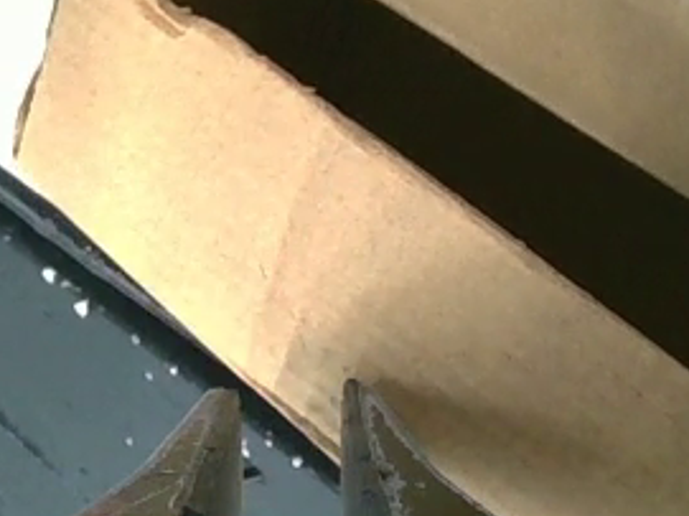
From where the picture was taken, the cardboard panel at column 344, row 268 is about 15 cm away.
The scene depth at the spot at column 219, row 481 is 11 cm.
The real-world distance between the cardboard panel at column 344, row 268 and the spot at column 8, row 280 is approximately 21 cm.
Straight-line distance, the spot at column 247, row 217 to the spot at column 593, row 446: 6 cm.
Seen from the camera, of the spot at column 499, row 494 and the spot at column 8, row 280 the further one is the spot at column 8, row 280.
The spot at column 247, row 217 has a depth from the camera of 15 cm.
A straight line from the spot at column 397, row 260 to the spot at column 219, row 481 would be 4 cm long.
